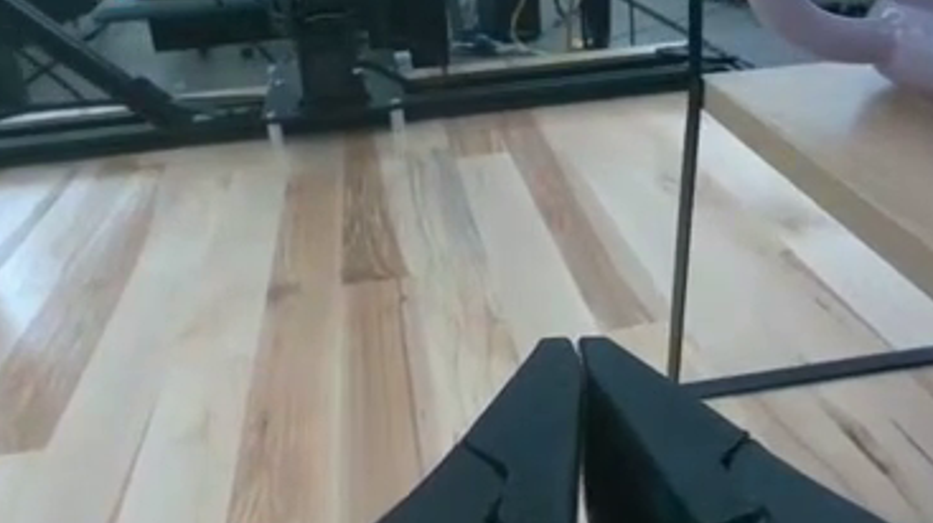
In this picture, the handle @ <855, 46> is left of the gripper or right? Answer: My answer: right.
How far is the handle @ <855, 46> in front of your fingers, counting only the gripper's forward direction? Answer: Still 162 mm.
